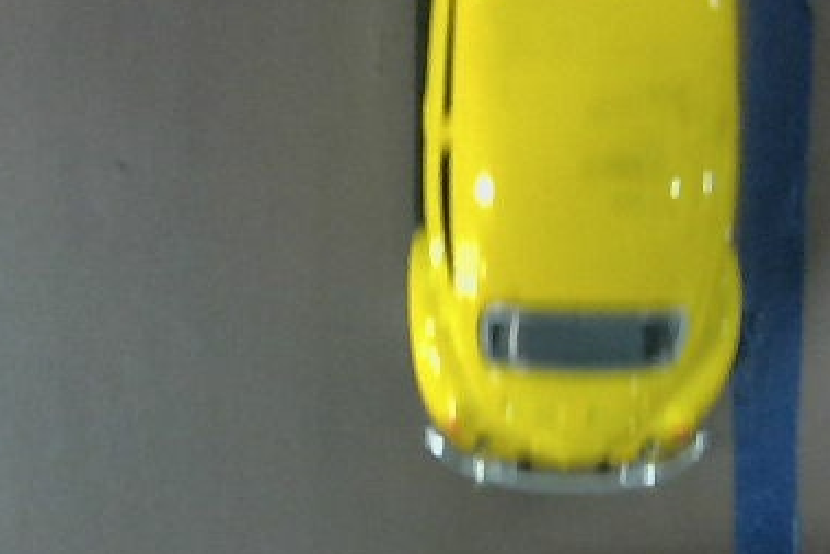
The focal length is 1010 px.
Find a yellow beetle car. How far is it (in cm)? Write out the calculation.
Location: (574, 296)
Edge pixels: (421, 169), (739, 169)
Size in the image = 739 − 421 = 318 px
Physical size ≈ 4.4 cm
Distance = focal length × physical size ÷ size in the image = 1010 × 4.4 ÷ 318 = 14.0 cm
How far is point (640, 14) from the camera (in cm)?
13.1
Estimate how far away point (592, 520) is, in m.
0.172
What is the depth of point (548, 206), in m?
0.133
